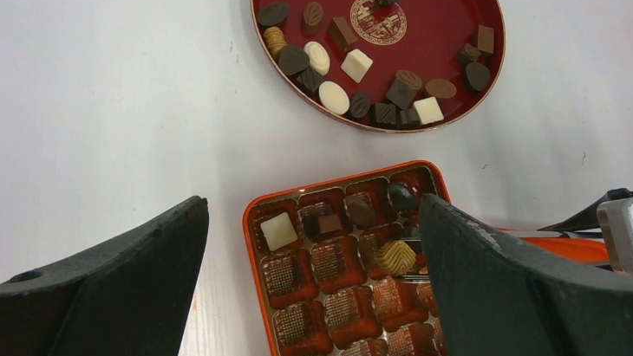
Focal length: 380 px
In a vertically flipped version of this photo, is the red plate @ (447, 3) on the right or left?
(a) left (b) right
b
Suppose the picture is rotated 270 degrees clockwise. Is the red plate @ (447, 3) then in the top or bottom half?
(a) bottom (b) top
b
